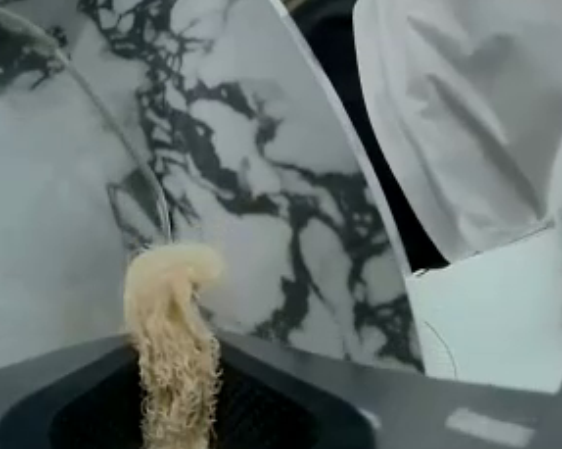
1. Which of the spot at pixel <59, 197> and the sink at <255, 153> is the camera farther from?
the spot at pixel <59, 197>
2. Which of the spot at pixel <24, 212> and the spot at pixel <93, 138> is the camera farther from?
the spot at pixel <93, 138>
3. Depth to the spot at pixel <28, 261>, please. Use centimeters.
12.7 cm
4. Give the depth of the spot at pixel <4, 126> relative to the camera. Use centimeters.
12.6 cm
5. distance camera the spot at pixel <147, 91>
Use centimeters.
15.1 cm
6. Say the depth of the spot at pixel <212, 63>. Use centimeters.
13.1 cm
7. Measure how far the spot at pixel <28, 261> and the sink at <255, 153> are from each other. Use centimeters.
14.1 cm
